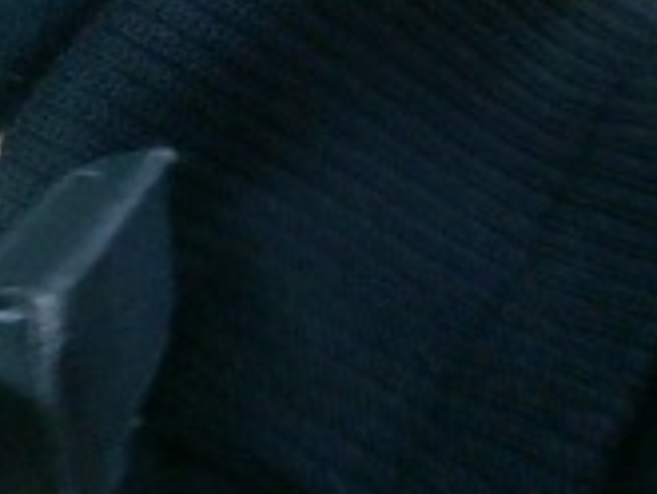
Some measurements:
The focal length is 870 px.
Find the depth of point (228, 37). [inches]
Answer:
3.5
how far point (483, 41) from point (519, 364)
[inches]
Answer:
1.4
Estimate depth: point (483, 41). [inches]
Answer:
3.7
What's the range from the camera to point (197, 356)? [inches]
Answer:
3.5
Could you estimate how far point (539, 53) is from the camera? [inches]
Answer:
3.7
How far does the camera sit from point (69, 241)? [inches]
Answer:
2.9
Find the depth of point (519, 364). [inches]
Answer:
3.5
